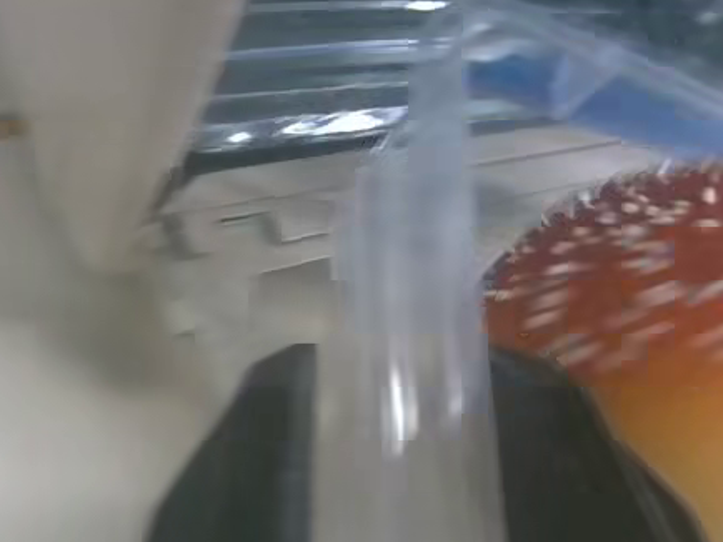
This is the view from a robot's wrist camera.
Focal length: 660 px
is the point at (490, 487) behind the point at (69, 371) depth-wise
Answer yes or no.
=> no
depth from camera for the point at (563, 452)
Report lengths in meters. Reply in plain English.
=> The point at (563, 452) is at a depth of 0.070 meters.
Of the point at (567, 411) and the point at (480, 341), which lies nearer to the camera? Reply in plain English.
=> In the depth comparison of the point at (567, 411) and the point at (480, 341), the closer one is the point at (567, 411).
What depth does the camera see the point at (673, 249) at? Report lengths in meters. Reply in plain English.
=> The distance from the camera to the point at (673, 249) comes out to 0.101 meters.
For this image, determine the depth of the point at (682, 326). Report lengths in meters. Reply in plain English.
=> In this image, the depth of the point at (682, 326) is roughly 0.090 meters.
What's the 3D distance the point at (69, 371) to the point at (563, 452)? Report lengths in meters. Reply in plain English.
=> The distance of the point at (69, 371) from the point at (563, 452) is about 0.131 meters.
